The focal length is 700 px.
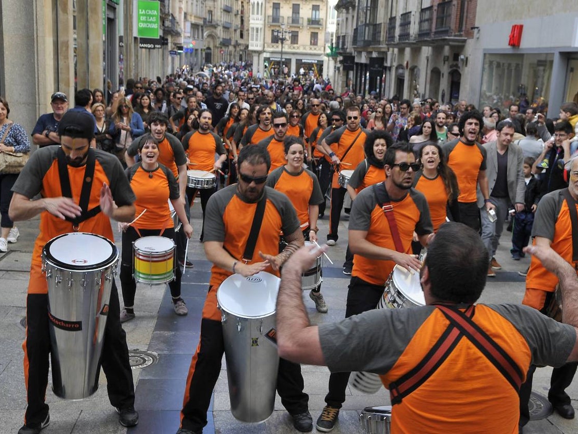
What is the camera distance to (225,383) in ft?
18.2

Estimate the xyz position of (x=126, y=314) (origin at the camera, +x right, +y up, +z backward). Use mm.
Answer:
(-1593, -960, -6882)

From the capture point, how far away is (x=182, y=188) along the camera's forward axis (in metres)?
8.02

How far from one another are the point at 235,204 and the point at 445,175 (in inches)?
121

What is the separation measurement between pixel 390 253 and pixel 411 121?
9.95 meters

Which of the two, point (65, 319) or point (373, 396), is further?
point (373, 396)

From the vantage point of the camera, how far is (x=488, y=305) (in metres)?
2.54

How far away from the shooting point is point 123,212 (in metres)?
4.62

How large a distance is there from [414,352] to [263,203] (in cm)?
242

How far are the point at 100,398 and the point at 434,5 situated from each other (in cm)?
2737

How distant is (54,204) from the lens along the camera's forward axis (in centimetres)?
412

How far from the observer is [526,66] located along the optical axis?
2014cm

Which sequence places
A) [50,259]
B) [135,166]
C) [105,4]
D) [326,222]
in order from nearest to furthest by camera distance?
[50,259]
[135,166]
[326,222]
[105,4]

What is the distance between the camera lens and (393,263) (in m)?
4.97

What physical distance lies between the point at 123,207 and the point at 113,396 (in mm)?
1262

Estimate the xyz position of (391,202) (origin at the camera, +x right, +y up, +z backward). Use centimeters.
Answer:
(75, 11, -508)

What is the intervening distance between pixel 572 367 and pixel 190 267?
198 inches

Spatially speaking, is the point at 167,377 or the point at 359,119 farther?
the point at 359,119

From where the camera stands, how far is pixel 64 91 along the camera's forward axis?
13.8 m

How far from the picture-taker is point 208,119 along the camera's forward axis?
1037 centimetres

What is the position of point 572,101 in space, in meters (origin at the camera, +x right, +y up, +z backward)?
(6.85, 2.80, -16.83)

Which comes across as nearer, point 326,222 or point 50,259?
point 50,259

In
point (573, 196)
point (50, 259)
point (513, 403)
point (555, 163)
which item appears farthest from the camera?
point (555, 163)
